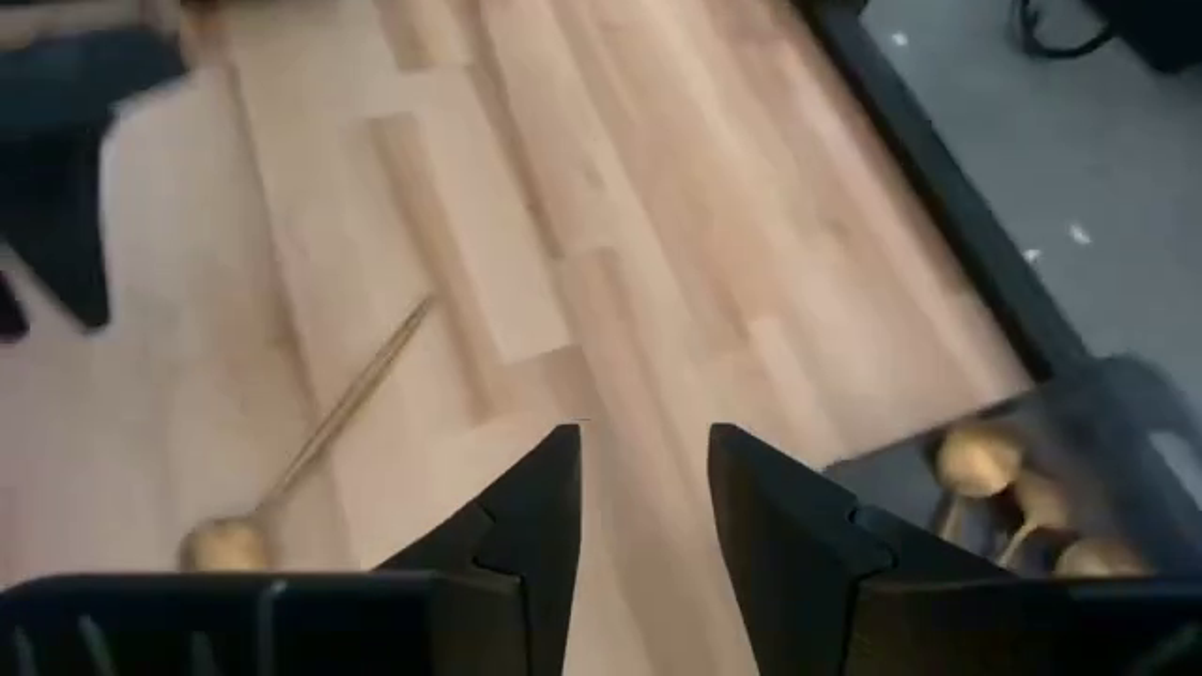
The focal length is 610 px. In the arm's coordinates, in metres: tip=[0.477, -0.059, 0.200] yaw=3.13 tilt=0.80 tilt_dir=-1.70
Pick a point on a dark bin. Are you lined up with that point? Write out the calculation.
Dark bin: pixel (1110, 432)
Where the gripper would land, going straight down: (570, 555)
Offset right in the image ≈ 0.253 m
Offset up in the image ≈ 0.052 m
Image right, in the arm's axes = (cos(yaw), sin(yaw)) = (cos(3.13), sin(3.13)) = (-1.000, 0.012)
Image up, in the arm's axes = (-sin(yaw), cos(yaw)) = (-0.012, -1.000)
Move = offset right × image right + offset up × image up = 0.253 × (-1.000, 0.012) + 0.052 × (-0.012, -1.000) = (-0.254, -0.049) m
Target = tip + move = (0.477, -0.059) + (-0.254, -0.049) = (0.223, -0.108) m
Distance to move = √((-0.254)² + (-0.049)²) = 0.259 m
Lined up (within 0.02 m)? 0.259 ≥ 0.02, so no
